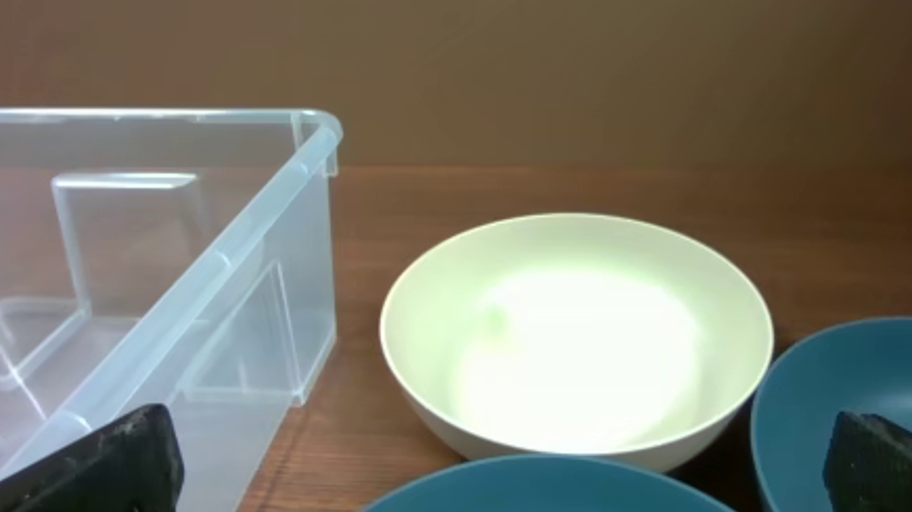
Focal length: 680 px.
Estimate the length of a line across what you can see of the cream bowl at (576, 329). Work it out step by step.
Real span ≈ 19.5 cm
Opposite edges: (380, 327), (771, 350)
Span in pixels = √((771 - 380)² + (350 - 327)²) = 392 px
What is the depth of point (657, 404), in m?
0.36
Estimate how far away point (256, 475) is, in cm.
32.3
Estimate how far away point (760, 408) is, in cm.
28.7
